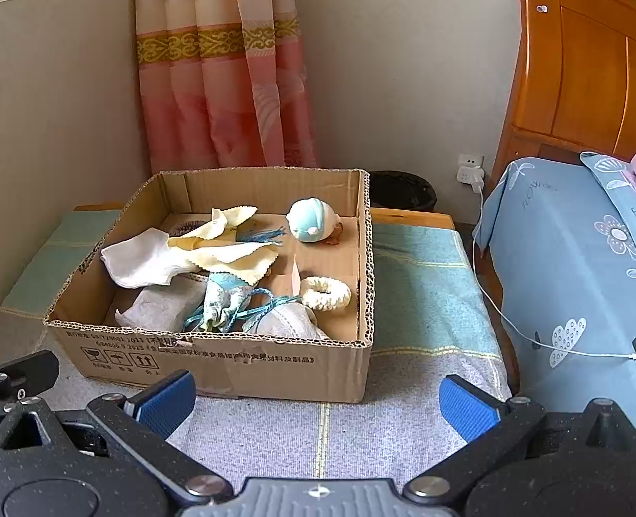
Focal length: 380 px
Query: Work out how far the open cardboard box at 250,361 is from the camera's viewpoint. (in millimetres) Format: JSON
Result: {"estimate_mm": 248}
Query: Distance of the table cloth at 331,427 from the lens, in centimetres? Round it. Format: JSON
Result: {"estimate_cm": 27}
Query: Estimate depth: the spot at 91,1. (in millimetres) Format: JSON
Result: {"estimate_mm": 467}
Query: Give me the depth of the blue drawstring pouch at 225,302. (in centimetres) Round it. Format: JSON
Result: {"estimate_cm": 32}
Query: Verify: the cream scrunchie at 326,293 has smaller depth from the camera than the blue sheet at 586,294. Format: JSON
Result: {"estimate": true}
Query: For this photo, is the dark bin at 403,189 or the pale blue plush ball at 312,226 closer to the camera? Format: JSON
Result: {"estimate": "pale blue plush ball"}
